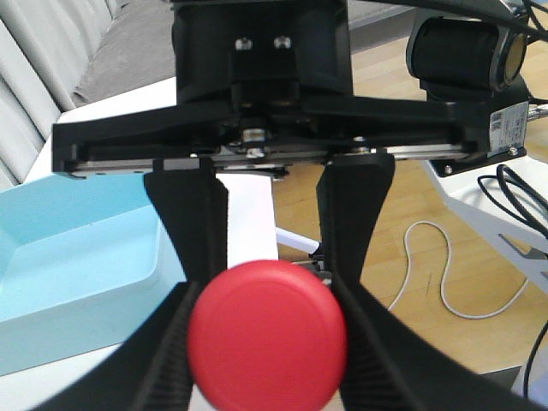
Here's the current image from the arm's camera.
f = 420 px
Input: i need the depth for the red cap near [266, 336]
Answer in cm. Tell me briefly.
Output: It's 10.4 centimetres away.
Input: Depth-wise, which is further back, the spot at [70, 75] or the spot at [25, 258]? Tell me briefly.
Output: The spot at [70, 75], by depth.
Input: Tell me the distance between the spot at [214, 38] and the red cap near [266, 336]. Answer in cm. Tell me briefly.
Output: Best guess: 10.0 centimetres.
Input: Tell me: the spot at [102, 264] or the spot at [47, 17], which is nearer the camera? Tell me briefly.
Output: The spot at [102, 264] is nearer.
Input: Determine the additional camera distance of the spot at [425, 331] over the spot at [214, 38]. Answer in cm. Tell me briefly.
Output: by 96.9 centimetres
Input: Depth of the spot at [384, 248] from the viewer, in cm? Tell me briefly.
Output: About 133.4 centimetres.
